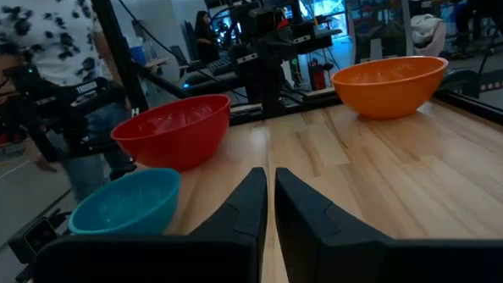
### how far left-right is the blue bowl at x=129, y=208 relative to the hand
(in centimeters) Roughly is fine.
left 19

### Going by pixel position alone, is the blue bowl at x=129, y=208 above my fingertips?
no

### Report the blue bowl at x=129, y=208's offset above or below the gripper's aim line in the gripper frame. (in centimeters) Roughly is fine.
down 21

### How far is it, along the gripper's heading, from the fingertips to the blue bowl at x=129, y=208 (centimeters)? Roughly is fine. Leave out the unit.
26

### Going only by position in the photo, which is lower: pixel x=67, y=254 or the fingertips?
pixel x=67, y=254

